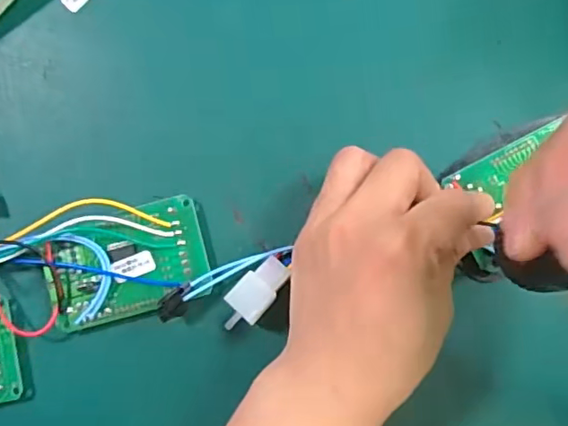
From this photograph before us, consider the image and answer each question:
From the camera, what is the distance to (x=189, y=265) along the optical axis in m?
0.26

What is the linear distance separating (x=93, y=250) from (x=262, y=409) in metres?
0.11

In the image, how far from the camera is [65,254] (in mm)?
263

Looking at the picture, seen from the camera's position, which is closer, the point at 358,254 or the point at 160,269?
the point at 358,254

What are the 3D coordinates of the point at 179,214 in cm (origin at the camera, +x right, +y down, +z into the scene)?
(-5.0, 0.1, 26.3)

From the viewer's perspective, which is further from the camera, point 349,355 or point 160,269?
point 160,269

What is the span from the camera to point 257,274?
25.2 centimetres

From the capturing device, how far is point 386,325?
0.20 meters

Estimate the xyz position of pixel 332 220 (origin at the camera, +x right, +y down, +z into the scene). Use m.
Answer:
(0.019, 0.003, 0.217)

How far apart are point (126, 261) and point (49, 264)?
0.04 metres

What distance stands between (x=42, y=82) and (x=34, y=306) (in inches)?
4.39

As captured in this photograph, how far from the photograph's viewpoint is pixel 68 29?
278 mm

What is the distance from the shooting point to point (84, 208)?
0.26 metres

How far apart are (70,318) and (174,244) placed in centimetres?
6.0

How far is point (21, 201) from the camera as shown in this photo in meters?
0.27

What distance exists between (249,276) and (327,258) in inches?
2.01

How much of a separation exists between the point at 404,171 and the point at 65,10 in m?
0.19

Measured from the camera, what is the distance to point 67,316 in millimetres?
261

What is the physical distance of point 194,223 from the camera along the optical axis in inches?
10.36

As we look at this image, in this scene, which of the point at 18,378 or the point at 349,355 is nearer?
the point at 349,355

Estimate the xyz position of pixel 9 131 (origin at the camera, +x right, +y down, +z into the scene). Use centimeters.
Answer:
(-13.5, -4.0, 27.2)
